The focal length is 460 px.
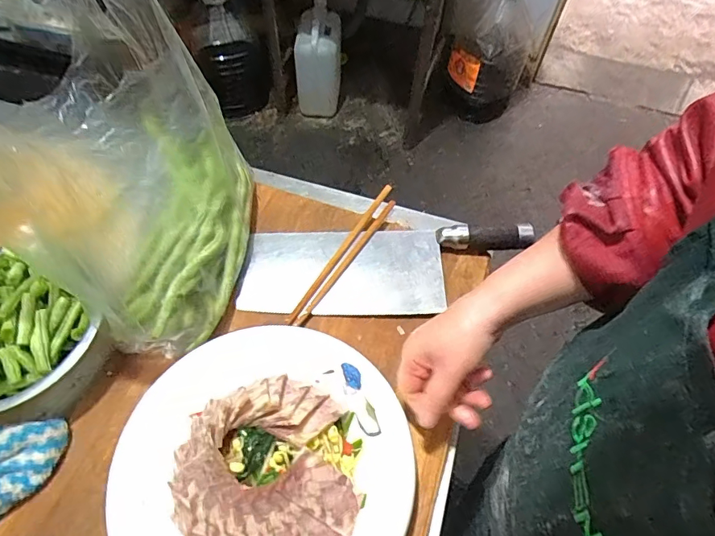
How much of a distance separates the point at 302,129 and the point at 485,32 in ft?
2.41

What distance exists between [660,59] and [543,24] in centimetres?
88.0

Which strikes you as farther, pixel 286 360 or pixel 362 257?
pixel 362 257

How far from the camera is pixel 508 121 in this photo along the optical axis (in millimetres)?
1873

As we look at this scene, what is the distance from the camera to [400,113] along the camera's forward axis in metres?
1.79

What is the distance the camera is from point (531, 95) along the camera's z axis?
76.57 inches

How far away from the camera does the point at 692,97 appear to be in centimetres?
200.3

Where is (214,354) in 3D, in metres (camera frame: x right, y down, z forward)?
(-0.132, 0.080, 0.424)

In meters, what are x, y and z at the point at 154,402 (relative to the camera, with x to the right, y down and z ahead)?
(-0.177, 0.117, 0.401)

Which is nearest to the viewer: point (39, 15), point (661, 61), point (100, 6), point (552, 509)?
point (552, 509)

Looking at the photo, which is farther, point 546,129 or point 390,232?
point 546,129

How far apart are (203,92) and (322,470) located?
396mm

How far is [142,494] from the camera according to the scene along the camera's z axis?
36.8cm

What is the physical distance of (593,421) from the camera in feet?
0.77

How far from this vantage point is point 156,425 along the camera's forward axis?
397mm

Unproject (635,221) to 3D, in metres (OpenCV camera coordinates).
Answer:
(0.195, -0.032, 0.322)

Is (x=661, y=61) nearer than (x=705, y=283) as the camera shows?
No

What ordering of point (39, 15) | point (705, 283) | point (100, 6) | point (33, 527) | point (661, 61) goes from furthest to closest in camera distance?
1. point (661, 61)
2. point (39, 15)
3. point (100, 6)
4. point (33, 527)
5. point (705, 283)

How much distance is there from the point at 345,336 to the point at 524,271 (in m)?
0.20

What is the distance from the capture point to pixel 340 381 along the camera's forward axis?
0.42 m

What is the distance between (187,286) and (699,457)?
38.9cm

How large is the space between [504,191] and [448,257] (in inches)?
48.55

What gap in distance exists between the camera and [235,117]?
6.184 ft
